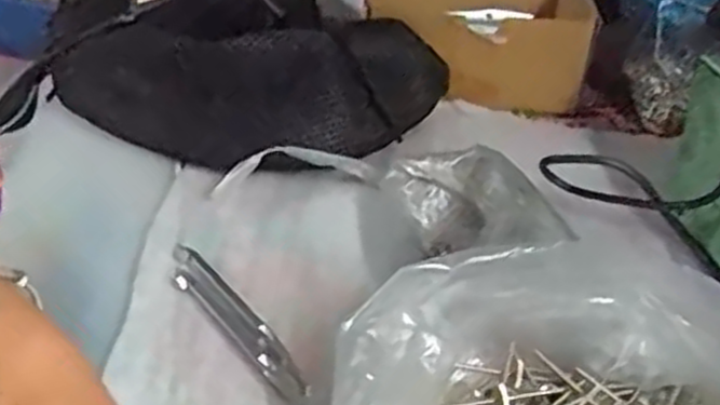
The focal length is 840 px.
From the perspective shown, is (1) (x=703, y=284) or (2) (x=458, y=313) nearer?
(1) (x=703, y=284)

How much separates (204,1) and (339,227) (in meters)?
0.152

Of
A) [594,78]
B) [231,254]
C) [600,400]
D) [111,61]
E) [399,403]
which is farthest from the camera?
[594,78]

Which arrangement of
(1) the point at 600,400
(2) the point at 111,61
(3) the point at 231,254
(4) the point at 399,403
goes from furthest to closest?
(2) the point at 111,61 → (3) the point at 231,254 → (1) the point at 600,400 → (4) the point at 399,403

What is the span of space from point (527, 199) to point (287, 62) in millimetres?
165

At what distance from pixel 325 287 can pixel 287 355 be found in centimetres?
5.7

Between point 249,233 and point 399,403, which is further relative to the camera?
point 249,233

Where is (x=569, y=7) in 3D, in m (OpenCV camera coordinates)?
(0.149, -0.137, 0.603)

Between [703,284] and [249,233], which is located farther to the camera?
[249,233]

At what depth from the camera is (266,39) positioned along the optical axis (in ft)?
1.642

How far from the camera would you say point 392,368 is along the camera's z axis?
0.325 m

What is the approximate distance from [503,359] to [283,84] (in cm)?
22.1

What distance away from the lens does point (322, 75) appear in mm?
514

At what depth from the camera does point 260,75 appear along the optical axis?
51.0 cm

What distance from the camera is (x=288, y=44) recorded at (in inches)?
19.97

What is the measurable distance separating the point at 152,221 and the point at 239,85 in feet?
0.330

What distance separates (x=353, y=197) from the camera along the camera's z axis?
0.490m

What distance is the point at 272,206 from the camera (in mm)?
485

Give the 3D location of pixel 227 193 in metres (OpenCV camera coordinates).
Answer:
(-0.073, -0.004, 0.481)

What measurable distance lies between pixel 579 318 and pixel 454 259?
2.40 inches

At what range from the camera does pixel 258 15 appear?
1.627 feet

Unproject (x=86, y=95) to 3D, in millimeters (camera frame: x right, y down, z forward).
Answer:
(-172, -66, 558)

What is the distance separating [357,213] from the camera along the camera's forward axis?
1.567ft
